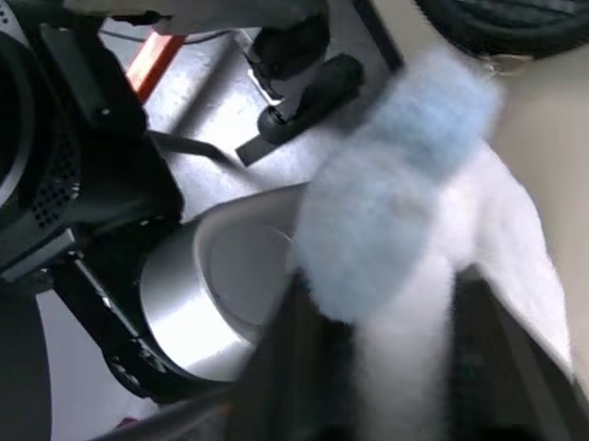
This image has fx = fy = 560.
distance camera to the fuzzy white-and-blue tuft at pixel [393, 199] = 0.075 metres.
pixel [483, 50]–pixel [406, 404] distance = 0.178 metres.
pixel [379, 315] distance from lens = 0.069 metres.
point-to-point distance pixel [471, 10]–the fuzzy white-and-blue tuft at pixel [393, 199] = 0.165 metres.
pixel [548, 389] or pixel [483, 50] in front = Pixel [548, 389].
